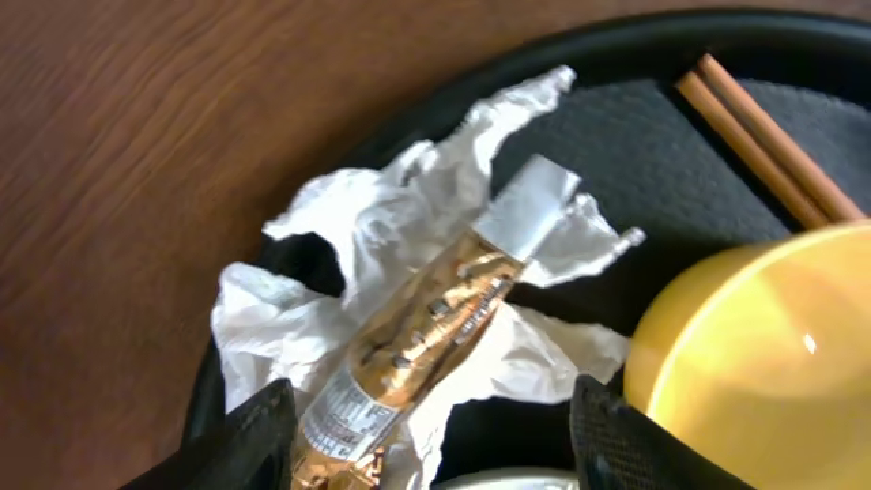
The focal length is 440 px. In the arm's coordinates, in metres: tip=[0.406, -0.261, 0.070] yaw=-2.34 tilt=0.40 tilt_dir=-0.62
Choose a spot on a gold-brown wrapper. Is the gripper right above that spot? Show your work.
Gold-brown wrapper: pixel (436, 294)
Where the gripper would land: (440, 363)
Gap right in the picture ≈ -0.001 m
Gap up in the picture ≈ 0.020 m
Picture right, in the arm's axes = (cos(yaw), sin(yaw)) = (cos(-2.34), sin(-2.34)) = (-0.696, -0.718)
Picture up, in the arm's axes = (-sin(yaw), cos(yaw)) = (0.718, -0.696)
Move = gap right × picture right + gap up × picture up = -0.001 × (-0.696, -0.718) + 0.020 × (0.718, -0.696) = (0.015, -0.013) m
Goal = tip + move = (0.406, -0.261) + (0.015, -0.013) = (0.421, -0.274) m
Distance to move = √(0.015² + (-0.013)²) = 0.01985 m
Lined up (within 0.02 m)? 0.01985 < 0.02, so yes
